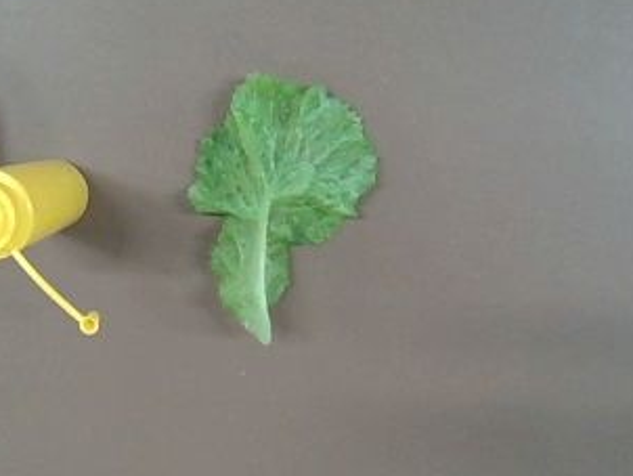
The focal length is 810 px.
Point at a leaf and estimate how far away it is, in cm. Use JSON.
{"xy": [290, 162], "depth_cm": 53.0}
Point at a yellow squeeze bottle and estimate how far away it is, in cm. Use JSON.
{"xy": [1, 210], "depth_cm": 40.6}
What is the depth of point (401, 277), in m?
0.559
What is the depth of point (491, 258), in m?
0.555
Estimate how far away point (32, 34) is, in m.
0.540
